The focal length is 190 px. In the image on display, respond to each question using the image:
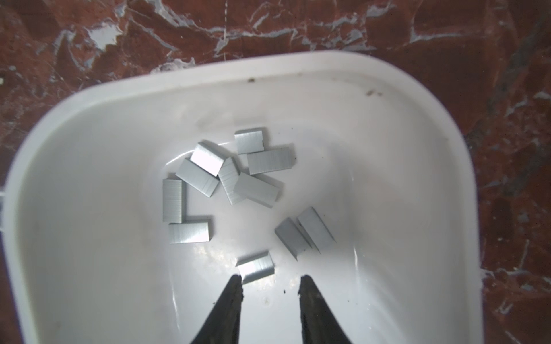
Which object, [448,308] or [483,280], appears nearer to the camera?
[448,308]

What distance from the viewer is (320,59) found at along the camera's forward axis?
0.061 m

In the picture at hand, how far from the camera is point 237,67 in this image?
6.2 centimetres

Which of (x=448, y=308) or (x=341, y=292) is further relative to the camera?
(x=341, y=292)

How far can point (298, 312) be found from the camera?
135 mm

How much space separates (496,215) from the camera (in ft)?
0.429

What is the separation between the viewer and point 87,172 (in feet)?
0.273

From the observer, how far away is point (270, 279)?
5.25 inches

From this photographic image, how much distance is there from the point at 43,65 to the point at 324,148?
0.191 m

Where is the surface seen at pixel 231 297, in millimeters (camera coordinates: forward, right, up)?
(75, -14, -45)

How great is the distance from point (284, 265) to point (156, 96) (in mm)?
117

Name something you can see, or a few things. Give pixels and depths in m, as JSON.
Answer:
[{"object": "white tray", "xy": [89, 119], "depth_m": 0.069}]

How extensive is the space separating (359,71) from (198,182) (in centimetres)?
10.3

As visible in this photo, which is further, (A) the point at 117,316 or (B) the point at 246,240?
(B) the point at 246,240

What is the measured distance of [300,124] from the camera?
123mm

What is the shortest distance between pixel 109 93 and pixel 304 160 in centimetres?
9.9

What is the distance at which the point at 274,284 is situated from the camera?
13.4cm

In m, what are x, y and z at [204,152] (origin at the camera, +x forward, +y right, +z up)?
(0.121, -0.040, 0.012)
